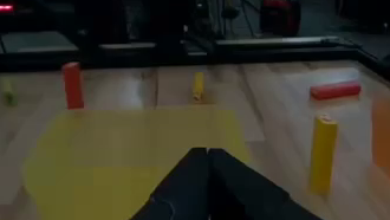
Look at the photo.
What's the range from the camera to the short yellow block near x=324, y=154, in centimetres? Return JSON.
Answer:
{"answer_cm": 37.3}
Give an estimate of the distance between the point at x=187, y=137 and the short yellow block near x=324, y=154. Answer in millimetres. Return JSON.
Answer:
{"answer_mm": 133}
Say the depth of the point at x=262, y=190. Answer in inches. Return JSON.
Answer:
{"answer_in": 3.1}
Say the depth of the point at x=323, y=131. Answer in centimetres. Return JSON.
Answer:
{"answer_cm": 36.8}
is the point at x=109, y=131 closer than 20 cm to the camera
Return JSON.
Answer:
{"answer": false}
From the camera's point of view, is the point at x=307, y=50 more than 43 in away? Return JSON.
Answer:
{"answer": false}
